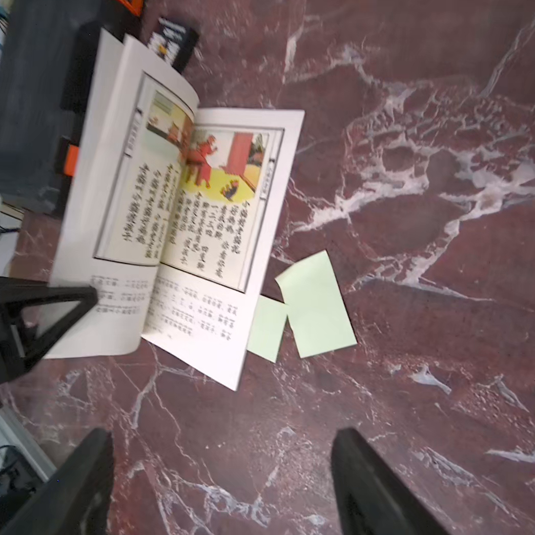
the pale green paper sticky note at 309,284 est. width (centimetres) ... 5
